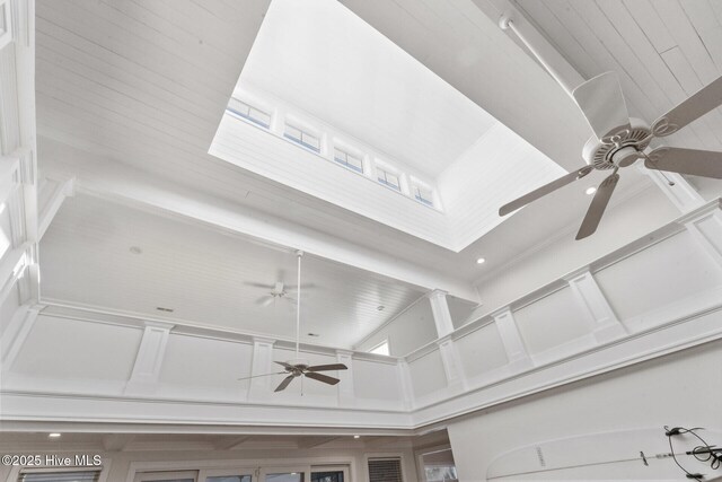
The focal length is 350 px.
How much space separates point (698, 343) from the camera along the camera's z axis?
307 centimetres

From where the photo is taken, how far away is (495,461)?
14.2ft

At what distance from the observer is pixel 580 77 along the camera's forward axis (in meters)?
3.46

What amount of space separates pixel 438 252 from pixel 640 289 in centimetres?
315

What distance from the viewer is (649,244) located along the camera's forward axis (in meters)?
3.64

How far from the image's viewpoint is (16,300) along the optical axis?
3.49 m

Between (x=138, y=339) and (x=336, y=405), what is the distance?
2.65 m

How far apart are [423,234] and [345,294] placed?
223cm

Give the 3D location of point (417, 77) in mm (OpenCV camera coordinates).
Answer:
(902, -2590, 5605)

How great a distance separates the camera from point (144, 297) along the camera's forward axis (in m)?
6.93

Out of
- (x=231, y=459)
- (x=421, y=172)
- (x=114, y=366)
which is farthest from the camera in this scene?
(x=421, y=172)

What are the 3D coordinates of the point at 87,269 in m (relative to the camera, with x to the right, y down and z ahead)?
(-4.64, 0.48, 6.01)

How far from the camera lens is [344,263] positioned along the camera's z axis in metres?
5.77

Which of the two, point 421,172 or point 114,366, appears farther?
point 421,172

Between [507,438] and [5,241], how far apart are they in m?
5.51

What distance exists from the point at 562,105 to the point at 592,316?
96.0 inches

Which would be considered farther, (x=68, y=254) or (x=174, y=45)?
(x=68, y=254)

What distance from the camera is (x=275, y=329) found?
849 cm

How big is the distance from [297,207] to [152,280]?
330 cm

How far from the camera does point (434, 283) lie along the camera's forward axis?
661cm

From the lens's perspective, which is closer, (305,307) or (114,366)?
(114,366)

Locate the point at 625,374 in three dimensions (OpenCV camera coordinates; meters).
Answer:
(2.63, 1.32, 3.51)

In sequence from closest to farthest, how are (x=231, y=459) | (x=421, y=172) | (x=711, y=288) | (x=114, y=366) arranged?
(x=711, y=288) → (x=114, y=366) → (x=231, y=459) → (x=421, y=172)
